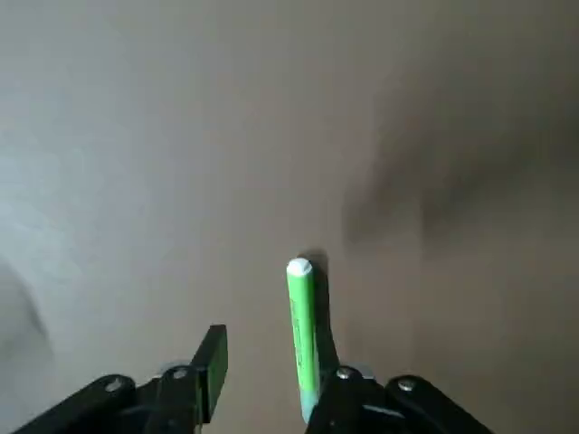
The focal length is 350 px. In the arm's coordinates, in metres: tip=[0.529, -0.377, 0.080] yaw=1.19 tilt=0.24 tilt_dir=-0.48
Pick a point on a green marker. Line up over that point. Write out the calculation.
Green marker: at (300, 271)
Spot straight below the gripper: (279, 266)
Error right in the picture: about 0.014 m
Error up in the picture: about 0.001 m
Picture right, in the arm's axes = (cos(yaw), sin(yaw)) = (cos(1.19), sin(1.19)) = (0.372, 0.928)
Picture up, in the arm's axes = (-sin(yaw), cos(yaw)) = (-0.928, 0.372)
Move = error right * picture right + error up * picture up = 0.014 * (0.372, 0.928) + 0.001 * (-0.928, 0.372) = (0.004, 0.013) m
Goal = tip + move = (0.529, -0.377) + (0.004, 0.013) = (0.533, -0.364) m
Distance to move = sqrt(0.004^2 + 0.013^2) = 0.014 m
Lined up before the move (within 0.02 m)? 0.014 < 0.02, so yes
